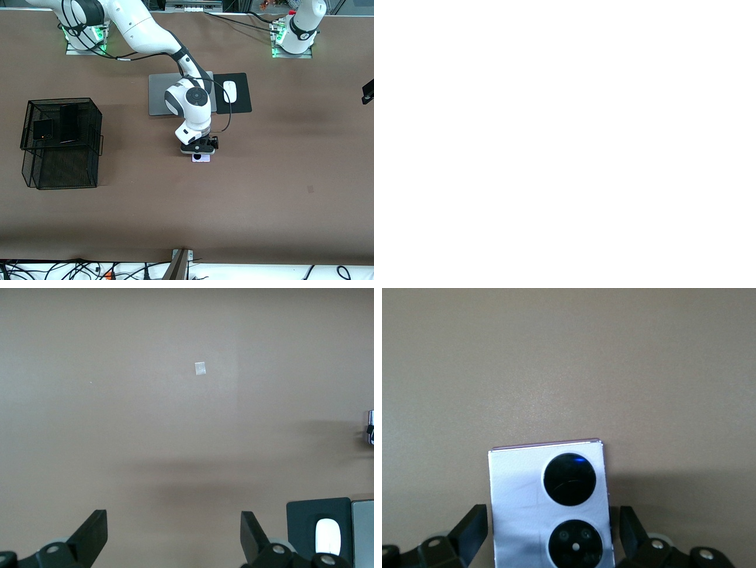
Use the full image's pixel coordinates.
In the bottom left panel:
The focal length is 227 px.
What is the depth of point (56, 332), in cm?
56.4
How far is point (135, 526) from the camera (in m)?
0.60
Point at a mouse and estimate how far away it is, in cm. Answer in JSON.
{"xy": [327, 536], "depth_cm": 56.2}
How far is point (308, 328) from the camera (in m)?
0.54
